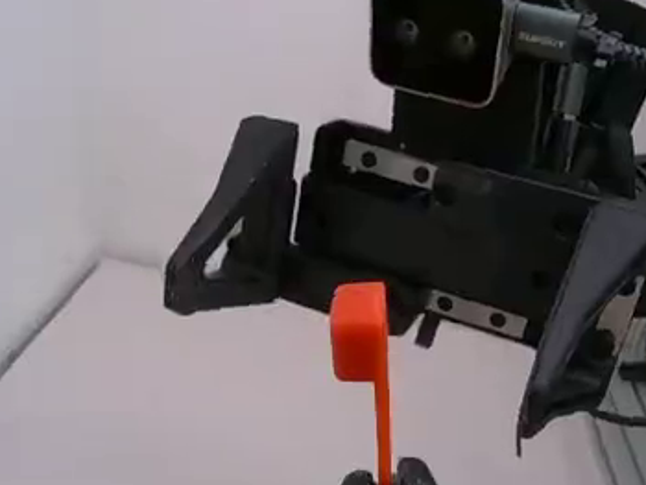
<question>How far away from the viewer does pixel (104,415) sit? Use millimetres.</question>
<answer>Roughly 768 mm</answer>
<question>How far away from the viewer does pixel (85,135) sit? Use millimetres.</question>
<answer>Roughly 954 mm</answer>
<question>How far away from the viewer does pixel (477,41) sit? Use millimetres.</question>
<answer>Roughly 213 mm</answer>
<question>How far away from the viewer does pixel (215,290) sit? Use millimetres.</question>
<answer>Roughly 215 mm</answer>
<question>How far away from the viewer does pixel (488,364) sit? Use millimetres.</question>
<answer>Roughly 952 mm</answer>
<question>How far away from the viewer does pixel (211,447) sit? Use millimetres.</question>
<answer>Roughly 747 mm</answer>
